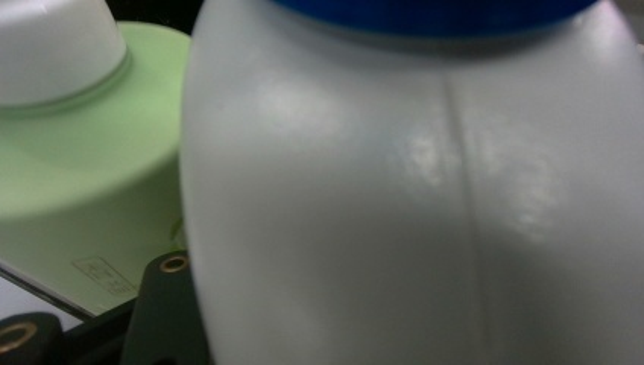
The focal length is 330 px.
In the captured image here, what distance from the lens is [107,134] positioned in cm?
7.9

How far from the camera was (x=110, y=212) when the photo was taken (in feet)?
0.251

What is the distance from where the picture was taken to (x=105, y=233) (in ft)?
0.262

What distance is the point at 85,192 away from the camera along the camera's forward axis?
0.072 meters

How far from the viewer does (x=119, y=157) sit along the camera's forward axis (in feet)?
0.252

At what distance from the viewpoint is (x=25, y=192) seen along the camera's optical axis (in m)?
0.070

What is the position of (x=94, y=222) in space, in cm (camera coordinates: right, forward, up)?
(-5.3, 7.6, -0.9)

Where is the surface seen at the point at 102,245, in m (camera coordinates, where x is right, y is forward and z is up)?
(-0.055, 0.083, -0.016)

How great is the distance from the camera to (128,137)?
80 mm

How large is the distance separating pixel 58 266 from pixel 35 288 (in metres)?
0.116

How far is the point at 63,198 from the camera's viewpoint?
7.0 centimetres

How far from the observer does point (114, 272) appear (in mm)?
91

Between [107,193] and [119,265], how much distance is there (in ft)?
0.089

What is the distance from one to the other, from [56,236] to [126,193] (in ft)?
0.062

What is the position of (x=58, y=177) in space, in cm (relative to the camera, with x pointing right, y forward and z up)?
(-5.8, 7.2, 0.1)
